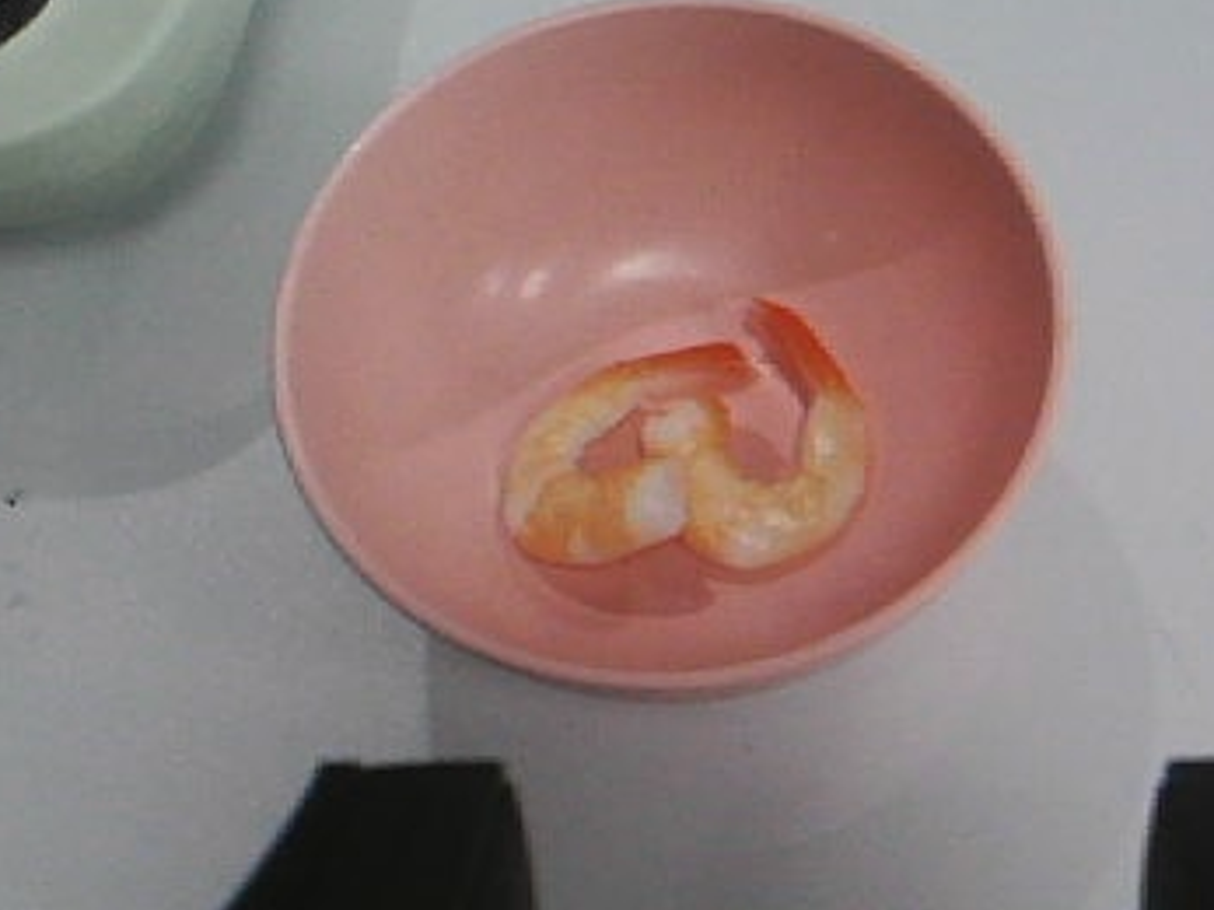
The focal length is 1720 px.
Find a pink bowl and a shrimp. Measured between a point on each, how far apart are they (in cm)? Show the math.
Pink bowl: at (624, 169), depth ~ 34.0 cm
Shrimp: at (572, 516), depth ~ 32.0 cm
Gap across the image ~ 6.8 cm
Depth gap = 34.0 - 32.0 = 2.0 cm
Total distance = sqrt(gap across the image**2 + depth gap**2) = sqrt(6.8**2 + 2.0**2) = 7.1 cm
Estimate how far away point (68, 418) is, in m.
0.35
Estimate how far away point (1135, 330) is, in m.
0.36
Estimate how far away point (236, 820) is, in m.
0.32
